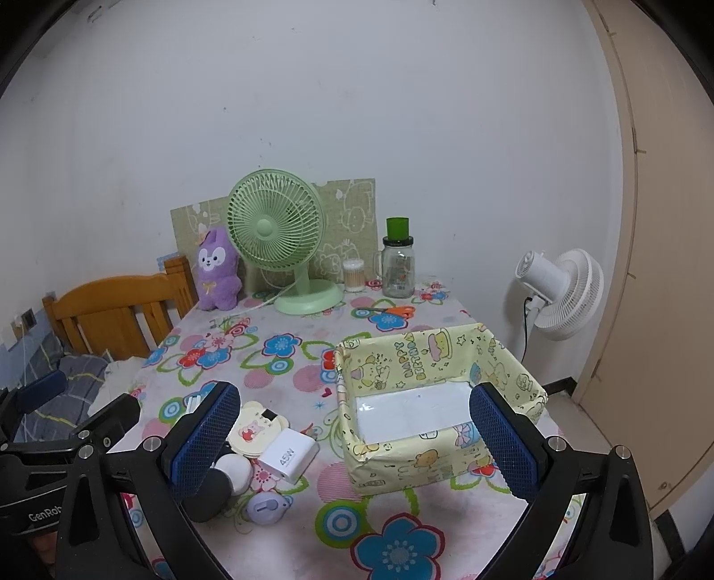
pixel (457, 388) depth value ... 35.5 cm
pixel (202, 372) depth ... 43.5 cm
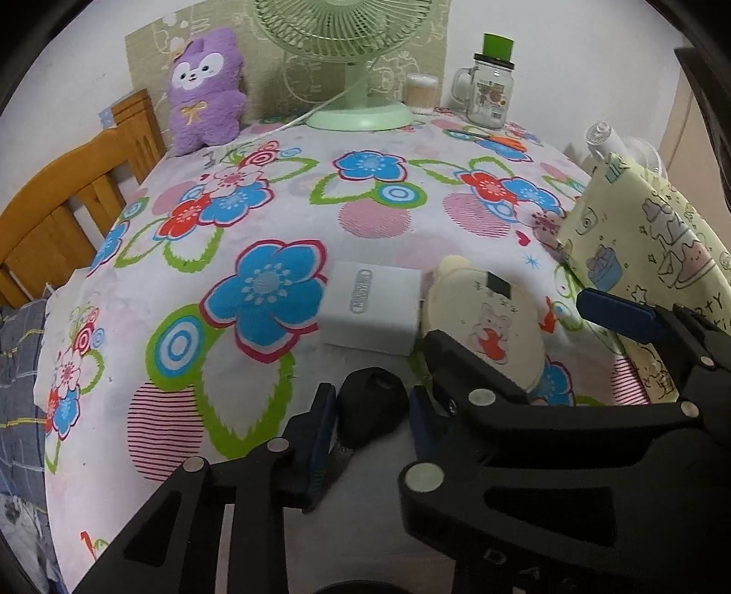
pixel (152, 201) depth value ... 25.5 cm
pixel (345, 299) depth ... 13.1 cm
